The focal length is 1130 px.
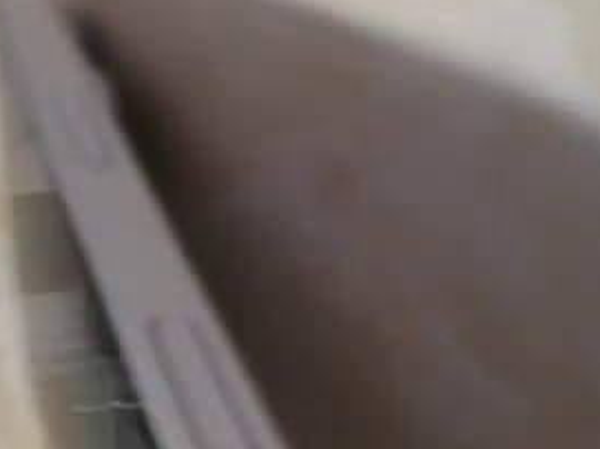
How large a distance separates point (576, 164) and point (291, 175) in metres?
0.039

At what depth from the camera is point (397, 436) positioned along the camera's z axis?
0.344 ft

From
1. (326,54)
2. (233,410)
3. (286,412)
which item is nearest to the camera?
(233,410)

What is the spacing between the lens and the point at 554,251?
0.082 metres

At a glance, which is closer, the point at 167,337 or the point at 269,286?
the point at 167,337

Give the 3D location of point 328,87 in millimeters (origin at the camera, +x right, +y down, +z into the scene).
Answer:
(3, -12, 102)

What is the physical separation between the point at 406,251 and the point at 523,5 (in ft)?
0.088

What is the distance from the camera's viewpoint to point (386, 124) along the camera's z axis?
9.6 centimetres

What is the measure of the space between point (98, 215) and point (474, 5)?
0.126ft

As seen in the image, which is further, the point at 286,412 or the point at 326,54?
the point at 286,412

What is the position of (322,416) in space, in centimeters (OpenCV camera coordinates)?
(0.2, 2.0, 11.6)

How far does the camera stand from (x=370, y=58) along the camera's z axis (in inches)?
3.77

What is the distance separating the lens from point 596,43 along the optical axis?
7.4 centimetres

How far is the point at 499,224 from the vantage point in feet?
0.283

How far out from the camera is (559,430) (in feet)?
0.280

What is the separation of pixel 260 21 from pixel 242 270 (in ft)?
0.096

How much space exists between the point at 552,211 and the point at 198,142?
0.182 ft

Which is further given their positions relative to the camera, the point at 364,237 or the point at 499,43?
the point at 364,237

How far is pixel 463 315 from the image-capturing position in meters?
0.093

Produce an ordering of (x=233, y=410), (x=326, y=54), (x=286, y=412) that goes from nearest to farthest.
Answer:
(x=233, y=410)
(x=326, y=54)
(x=286, y=412)

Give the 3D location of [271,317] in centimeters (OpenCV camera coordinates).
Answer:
(-0.3, 1.0, 12.2)

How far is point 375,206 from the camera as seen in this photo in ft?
0.328
